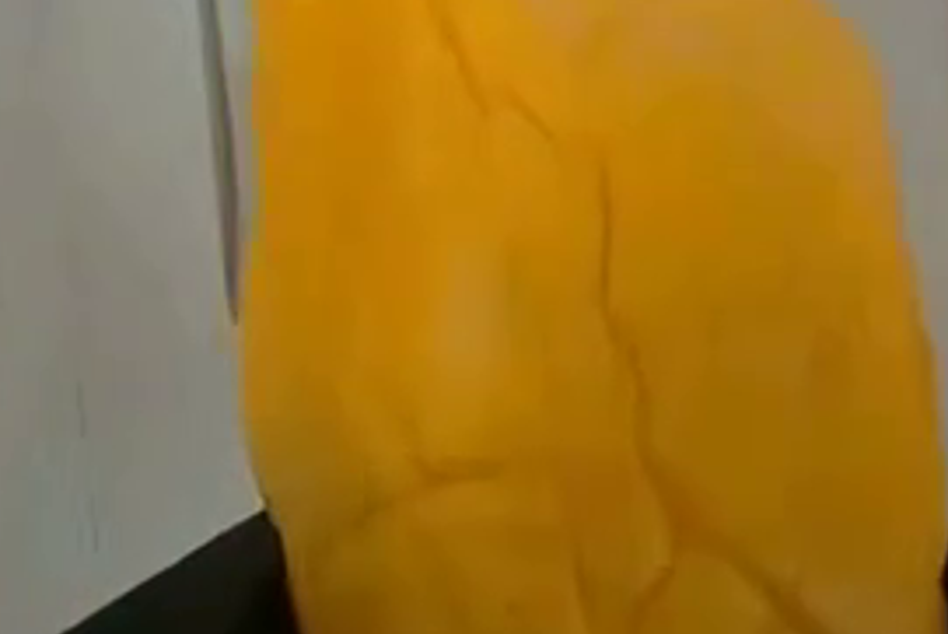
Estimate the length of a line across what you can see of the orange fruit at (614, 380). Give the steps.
Real span ≈ 5.1 cm
Endpoints: (243, 396), (935, 368)
Span in the image = √((935 − 243)² + (396 − 368)²) = 693 px
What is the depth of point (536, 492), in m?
0.074
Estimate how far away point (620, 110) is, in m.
0.077
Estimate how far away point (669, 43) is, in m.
0.079
